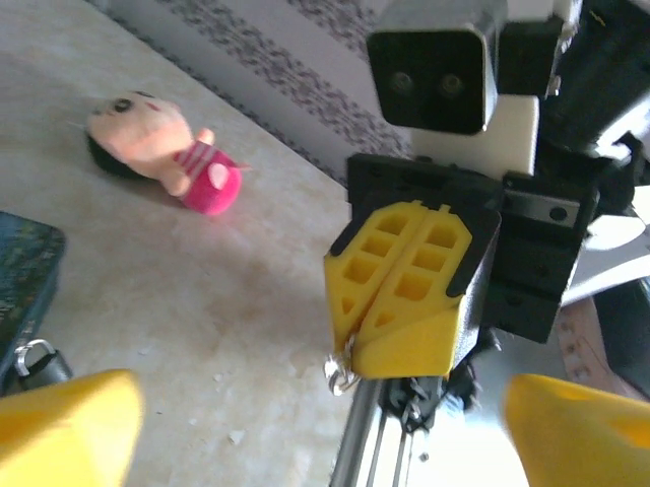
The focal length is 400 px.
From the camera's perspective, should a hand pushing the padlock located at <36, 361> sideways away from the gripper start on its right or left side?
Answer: Right
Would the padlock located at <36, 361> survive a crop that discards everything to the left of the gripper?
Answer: No
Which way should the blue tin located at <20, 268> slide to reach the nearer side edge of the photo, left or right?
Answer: Left
